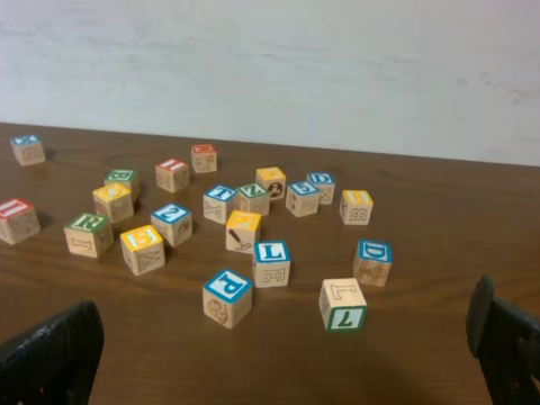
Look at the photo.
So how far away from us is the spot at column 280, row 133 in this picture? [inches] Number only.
24.1
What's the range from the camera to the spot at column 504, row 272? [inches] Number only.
14.8
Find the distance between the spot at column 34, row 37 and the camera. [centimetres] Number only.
54.9
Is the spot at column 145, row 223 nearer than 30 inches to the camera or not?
yes
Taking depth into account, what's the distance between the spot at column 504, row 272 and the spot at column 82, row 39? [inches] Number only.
25.1
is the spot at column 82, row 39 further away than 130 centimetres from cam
no
